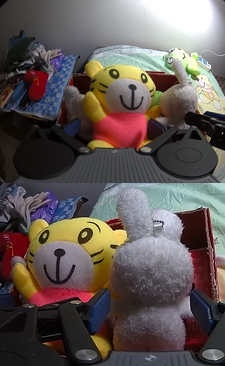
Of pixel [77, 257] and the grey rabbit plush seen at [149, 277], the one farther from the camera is pixel [77, 257].
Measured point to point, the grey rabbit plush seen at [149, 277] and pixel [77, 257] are 91 millimetres apart.
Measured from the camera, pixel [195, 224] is 259 millimetres away.
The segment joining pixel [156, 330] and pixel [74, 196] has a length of 745 millimetres.
